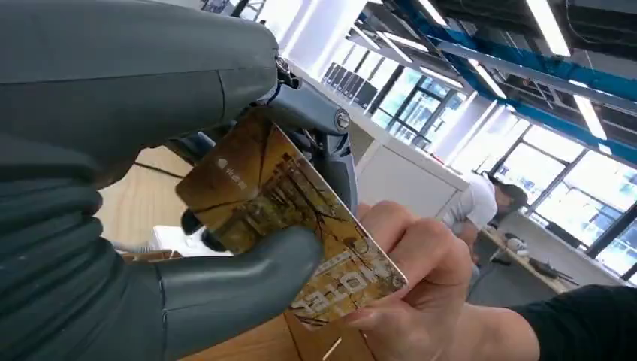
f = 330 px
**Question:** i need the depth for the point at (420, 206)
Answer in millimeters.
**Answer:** 477 mm

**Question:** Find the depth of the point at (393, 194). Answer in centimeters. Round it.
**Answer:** 44 cm

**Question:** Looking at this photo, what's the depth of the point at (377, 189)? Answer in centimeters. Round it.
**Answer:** 42 cm

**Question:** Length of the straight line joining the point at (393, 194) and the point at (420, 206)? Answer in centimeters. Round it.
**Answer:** 6 cm

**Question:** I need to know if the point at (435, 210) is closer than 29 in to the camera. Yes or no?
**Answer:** Yes

